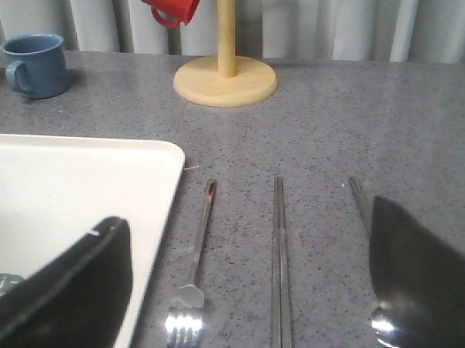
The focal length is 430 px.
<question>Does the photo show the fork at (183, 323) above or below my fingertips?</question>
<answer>below</answer>
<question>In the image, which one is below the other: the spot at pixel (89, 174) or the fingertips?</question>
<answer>the fingertips</answer>
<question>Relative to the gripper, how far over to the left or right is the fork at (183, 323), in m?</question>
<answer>left 0.047 m</answer>
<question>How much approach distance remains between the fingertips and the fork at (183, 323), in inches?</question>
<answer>5.4 in</answer>
